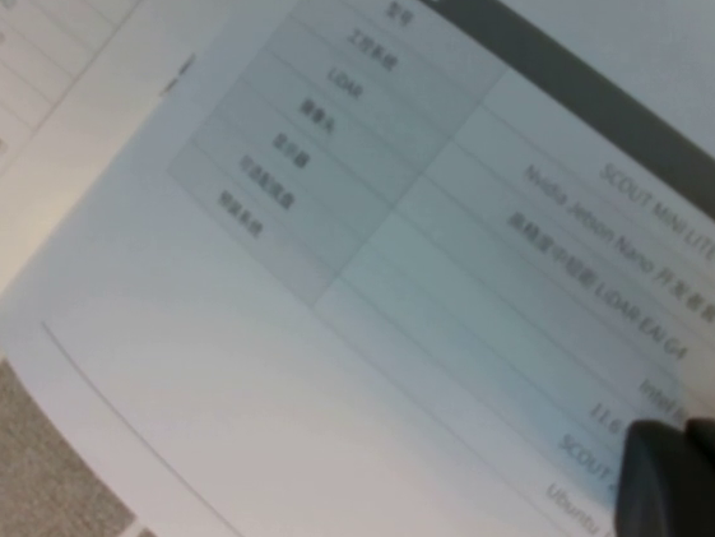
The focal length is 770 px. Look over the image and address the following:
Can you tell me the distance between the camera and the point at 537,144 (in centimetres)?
13.0

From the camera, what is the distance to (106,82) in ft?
0.515

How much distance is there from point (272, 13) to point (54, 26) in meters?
0.049

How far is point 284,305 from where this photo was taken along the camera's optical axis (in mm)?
140

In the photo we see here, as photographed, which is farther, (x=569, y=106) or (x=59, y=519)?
(x=59, y=519)

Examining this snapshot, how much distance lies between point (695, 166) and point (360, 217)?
56 mm

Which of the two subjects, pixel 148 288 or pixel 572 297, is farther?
pixel 148 288

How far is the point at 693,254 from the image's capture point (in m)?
0.121

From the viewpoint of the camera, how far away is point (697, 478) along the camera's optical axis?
0.311 feet

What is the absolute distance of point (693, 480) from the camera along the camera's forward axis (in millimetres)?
95

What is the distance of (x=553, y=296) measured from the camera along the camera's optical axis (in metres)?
0.127

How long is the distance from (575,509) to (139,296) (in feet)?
0.287

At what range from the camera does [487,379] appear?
5.07 inches

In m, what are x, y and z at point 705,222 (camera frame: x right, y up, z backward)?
(0.055, 0.007, -0.121)

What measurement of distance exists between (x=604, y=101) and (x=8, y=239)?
11.8 centimetres

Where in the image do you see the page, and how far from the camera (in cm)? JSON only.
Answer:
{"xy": [348, 269], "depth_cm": 13.8}

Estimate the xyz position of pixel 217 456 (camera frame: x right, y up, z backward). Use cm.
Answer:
(-2.5, -3.4, -14.2)
